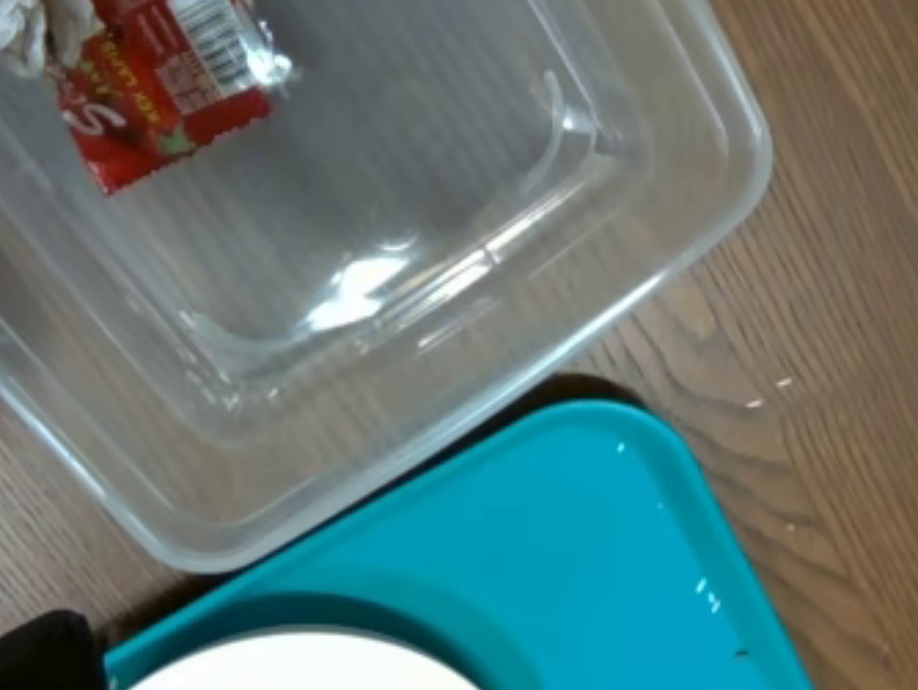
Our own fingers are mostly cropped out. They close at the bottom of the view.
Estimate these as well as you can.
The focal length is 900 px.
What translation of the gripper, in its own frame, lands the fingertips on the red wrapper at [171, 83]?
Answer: Left: 107 millimetres, then up: 26 millimetres, then forward: 202 millimetres.
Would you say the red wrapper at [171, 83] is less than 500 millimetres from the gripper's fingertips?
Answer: Yes.
